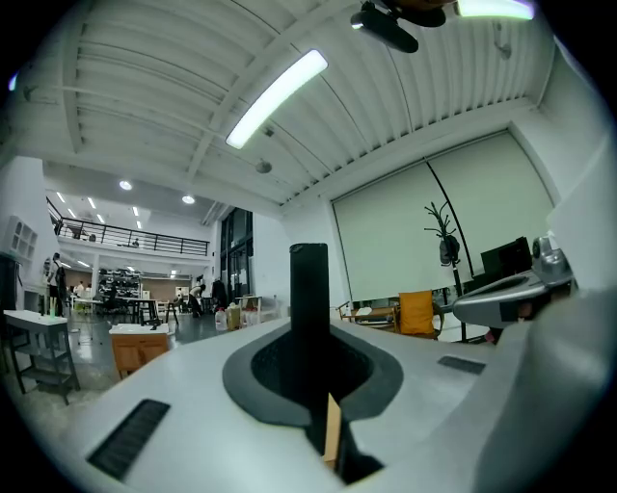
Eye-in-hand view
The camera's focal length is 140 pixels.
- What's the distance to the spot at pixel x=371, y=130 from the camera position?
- About 162.2 cm.
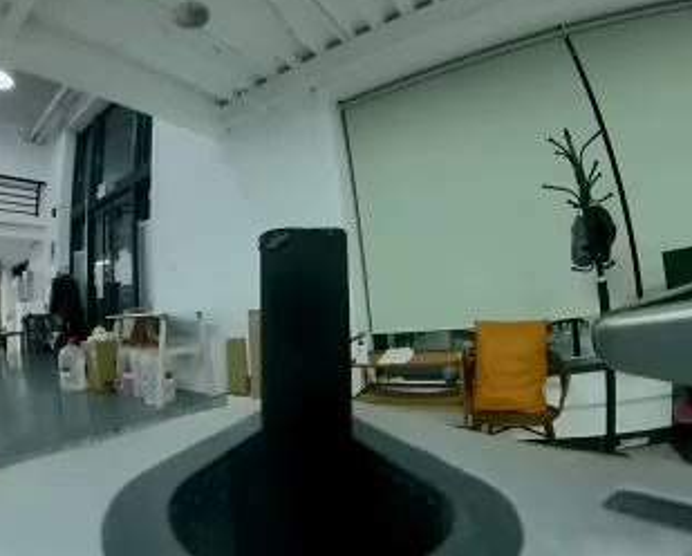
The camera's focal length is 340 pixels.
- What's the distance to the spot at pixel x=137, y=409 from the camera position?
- About 234.1 cm.
